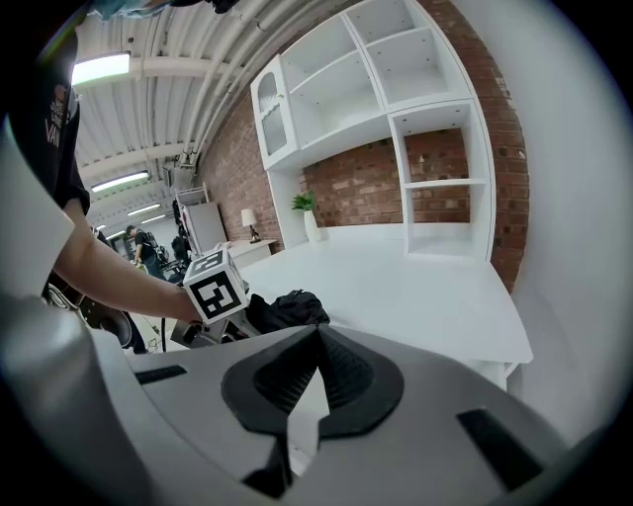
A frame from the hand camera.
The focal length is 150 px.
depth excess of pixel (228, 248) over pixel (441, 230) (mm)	1070
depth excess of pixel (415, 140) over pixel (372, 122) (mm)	126
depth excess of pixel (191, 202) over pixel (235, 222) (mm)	768
